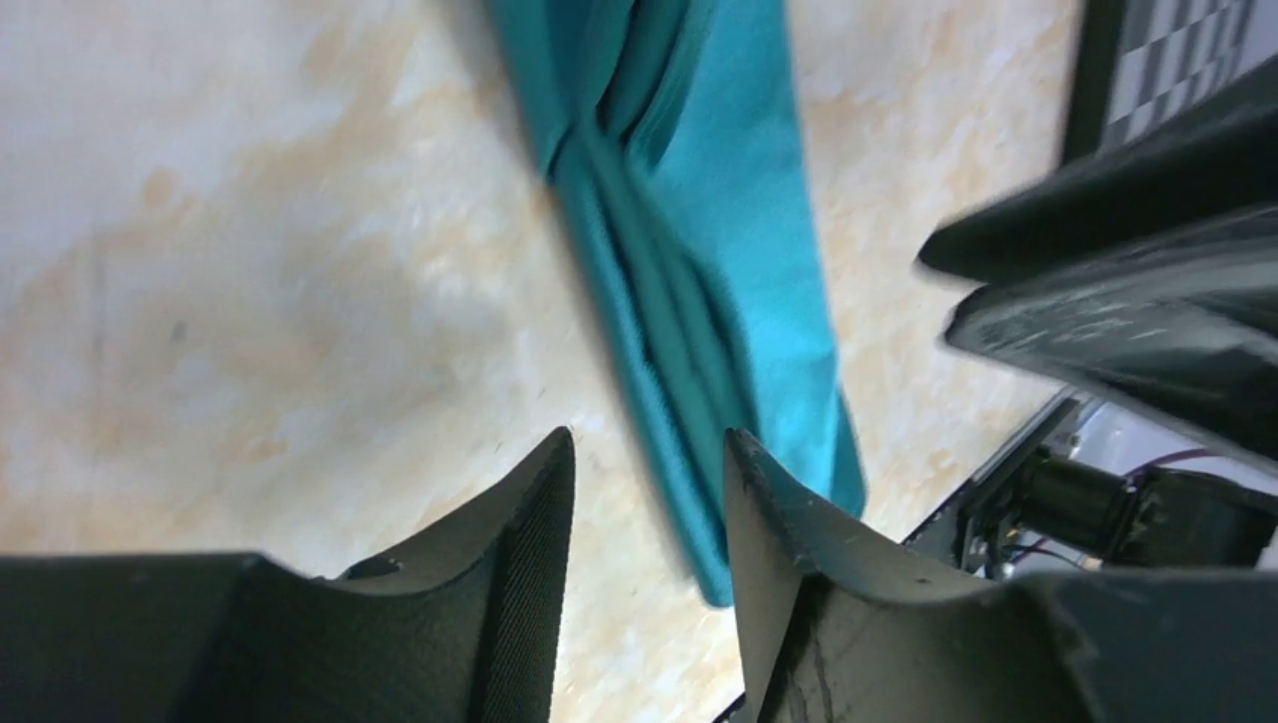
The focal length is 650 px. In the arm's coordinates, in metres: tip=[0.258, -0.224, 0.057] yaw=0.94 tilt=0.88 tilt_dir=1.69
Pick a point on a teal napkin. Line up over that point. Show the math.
Teal napkin: pixel (654, 91)
Going straight down, the gripper lands at: (544, 394)
Gap right in the image ≈ 0.021 m
Gap up in the image ≈ 0.078 m
Image right, in the arm's axes = (cos(yaw), sin(yaw)) = (cos(0.94), sin(0.94)) = (0.590, 0.808)
Image up, in the arm's axes = (-sin(yaw), cos(yaw)) = (-0.808, 0.590)
Move = gap right × image right + gap up × image up = 0.021 × (0.590, 0.808) + 0.078 × (-0.808, 0.590) = (-0.051, 0.063) m
Goal = tip + move = (0.258, -0.224) + (-0.051, 0.063) = (0.207, -0.161) m
Distance to move = √((-0.051)² + 0.063²) = 0.081 m
Lined up already (within 0.02 m)? 0.081 ≥ 0.02, so no
